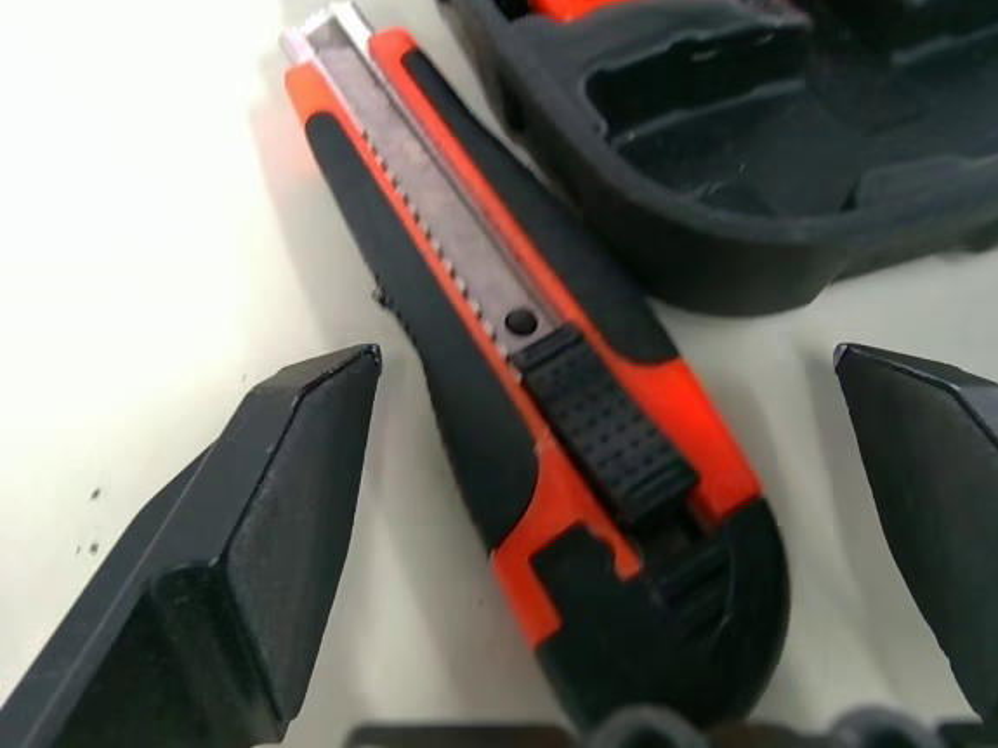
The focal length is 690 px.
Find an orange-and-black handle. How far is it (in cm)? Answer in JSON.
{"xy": [611, 488], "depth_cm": 8.8}
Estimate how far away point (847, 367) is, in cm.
9.7
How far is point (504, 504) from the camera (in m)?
0.090
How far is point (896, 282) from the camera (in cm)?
12.3
